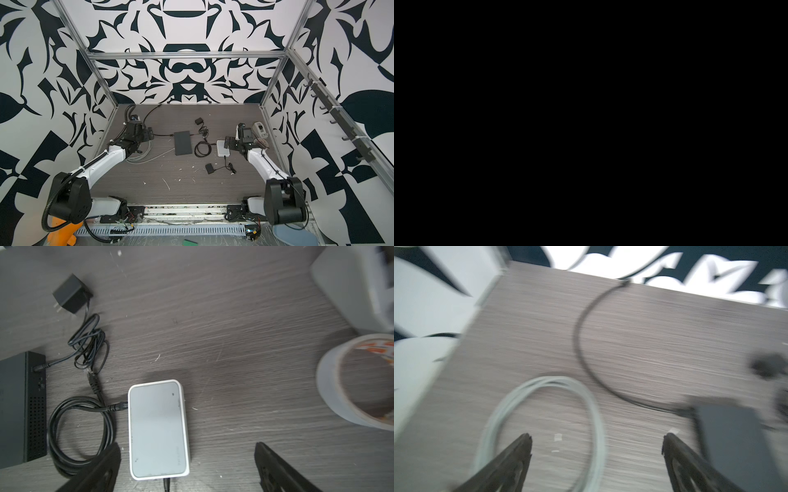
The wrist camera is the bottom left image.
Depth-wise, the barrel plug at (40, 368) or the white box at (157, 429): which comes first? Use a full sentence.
Between the barrel plug at (40, 368) and the white box at (157, 429), the one more in the foreground is the white box.
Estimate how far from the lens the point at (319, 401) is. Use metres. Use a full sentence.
From the viewpoint of this photo, the point at (319, 401) is 0.161 m away.
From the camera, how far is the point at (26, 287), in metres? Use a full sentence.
Along the camera's viewing axis, the point at (26, 287) is 0.294 m out.
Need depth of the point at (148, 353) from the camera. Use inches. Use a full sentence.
The point at (148, 353) lies at roughly 8.4 in from the camera.
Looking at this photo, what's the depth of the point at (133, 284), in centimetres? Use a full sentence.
The range from the camera to the point at (133, 284) is 24.3 cm.
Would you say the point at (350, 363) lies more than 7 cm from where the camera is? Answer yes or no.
Yes.
